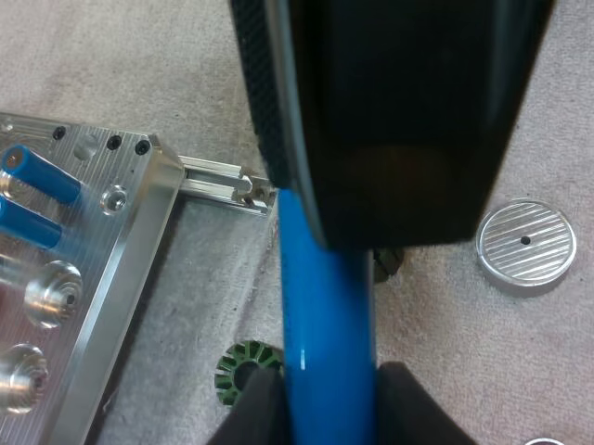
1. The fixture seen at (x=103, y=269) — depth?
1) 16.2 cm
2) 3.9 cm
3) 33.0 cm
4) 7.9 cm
3
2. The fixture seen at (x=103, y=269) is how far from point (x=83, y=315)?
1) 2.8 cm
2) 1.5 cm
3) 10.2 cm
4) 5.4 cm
1
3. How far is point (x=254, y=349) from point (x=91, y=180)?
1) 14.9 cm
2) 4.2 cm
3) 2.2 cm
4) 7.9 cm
1
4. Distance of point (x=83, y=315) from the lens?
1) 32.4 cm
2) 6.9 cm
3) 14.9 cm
1
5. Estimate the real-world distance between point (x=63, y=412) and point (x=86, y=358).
3.1 cm.
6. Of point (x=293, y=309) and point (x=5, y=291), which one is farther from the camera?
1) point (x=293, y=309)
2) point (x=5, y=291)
2
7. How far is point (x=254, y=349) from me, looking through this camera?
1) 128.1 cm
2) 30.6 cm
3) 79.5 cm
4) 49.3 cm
2
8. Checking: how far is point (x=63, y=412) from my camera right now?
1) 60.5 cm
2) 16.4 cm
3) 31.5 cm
3
